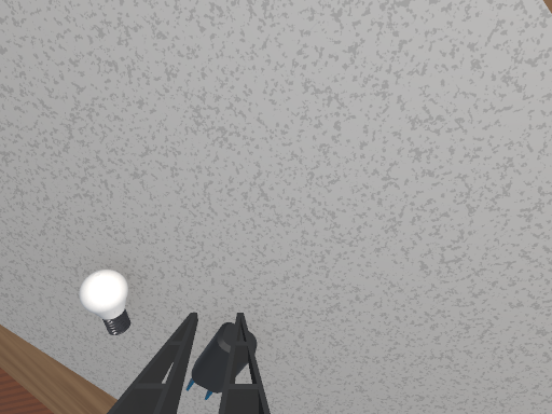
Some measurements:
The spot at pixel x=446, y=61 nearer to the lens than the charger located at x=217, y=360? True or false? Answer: True.
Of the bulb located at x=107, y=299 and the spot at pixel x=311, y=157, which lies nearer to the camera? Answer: spot at pixel x=311, y=157
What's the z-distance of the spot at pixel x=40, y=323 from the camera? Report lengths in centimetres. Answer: 20.5
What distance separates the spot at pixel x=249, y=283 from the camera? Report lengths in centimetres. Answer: 16.2
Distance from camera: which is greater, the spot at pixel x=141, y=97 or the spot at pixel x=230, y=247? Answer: spot at pixel x=230, y=247
